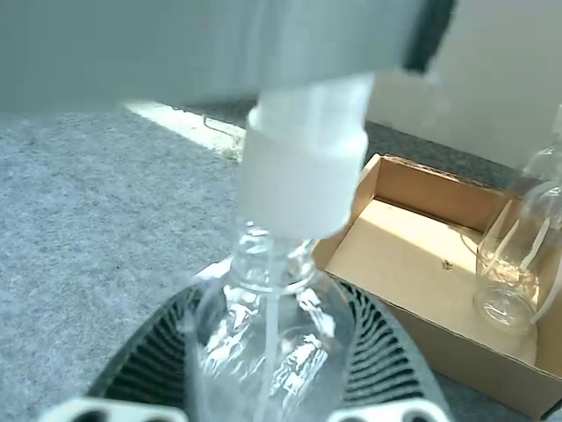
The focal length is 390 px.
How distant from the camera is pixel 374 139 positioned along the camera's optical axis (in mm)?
448

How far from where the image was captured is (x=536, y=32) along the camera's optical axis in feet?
1.166

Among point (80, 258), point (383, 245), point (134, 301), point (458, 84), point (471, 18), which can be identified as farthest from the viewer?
point (458, 84)

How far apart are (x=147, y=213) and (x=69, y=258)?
66 mm

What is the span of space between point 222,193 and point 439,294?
0.631ft

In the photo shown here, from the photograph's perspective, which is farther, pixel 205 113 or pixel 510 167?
pixel 205 113

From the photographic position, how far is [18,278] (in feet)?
0.846

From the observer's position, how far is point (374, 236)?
12.37 inches

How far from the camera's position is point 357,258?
0.293 metres

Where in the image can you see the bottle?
[269, 289]

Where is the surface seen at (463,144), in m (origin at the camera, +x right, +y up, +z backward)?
(0.190, 0.074, -0.437)

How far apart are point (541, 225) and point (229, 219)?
22.5 cm

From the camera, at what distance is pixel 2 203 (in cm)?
31.5

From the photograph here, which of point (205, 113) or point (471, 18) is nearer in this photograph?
point (471, 18)

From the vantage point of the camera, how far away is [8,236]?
0.287 metres

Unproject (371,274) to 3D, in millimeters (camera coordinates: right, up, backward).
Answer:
(58, -45, -281)

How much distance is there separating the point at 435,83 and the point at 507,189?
0.618 ft

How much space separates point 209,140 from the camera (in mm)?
419
